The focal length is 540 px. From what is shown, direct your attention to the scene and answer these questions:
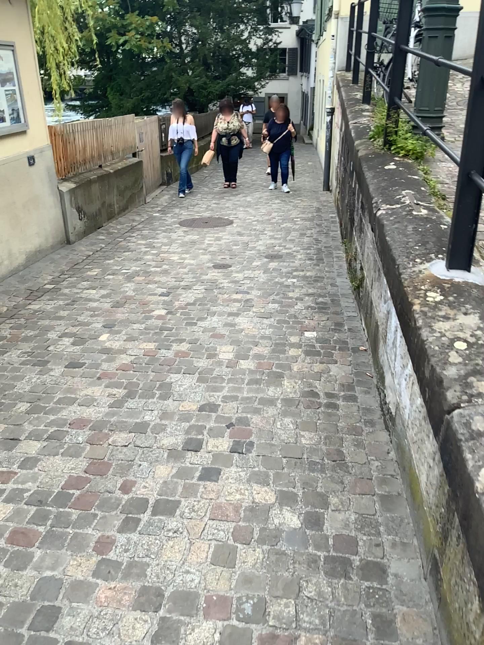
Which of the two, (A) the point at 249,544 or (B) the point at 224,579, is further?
(A) the point at 249,544

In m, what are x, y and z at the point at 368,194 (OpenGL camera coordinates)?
(0.70, 0.67, -2.97)

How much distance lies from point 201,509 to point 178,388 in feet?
3.12

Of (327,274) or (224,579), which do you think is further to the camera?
(327,274)

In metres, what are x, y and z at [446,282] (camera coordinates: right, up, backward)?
(0.72, 0.12, -1.88)

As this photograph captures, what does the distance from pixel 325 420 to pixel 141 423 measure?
87 cm

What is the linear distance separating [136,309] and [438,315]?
2.67 m

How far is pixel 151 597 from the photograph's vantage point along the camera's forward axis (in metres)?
1.64

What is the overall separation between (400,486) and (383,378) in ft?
2.82

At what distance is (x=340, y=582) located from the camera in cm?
169

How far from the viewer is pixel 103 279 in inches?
186

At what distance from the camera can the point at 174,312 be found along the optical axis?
3.92 metres

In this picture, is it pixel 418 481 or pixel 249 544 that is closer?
pixel 249 544

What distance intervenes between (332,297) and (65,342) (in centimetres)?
199

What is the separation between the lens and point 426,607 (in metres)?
1.59

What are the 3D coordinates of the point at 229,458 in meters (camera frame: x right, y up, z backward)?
(-0.05, -0.61, -2.29)

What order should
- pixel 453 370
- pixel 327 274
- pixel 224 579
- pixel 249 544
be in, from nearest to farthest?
pixel 453 370 → pixel 224 579 → pixel 249 544 → pixel 327 274

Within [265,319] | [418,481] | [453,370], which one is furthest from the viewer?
[265,319]

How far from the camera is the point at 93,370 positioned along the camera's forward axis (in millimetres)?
3070

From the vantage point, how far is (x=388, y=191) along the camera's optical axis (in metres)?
2.85

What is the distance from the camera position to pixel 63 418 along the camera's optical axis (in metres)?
2.59

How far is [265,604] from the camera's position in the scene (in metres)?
1.61

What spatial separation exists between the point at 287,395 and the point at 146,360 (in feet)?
2.99
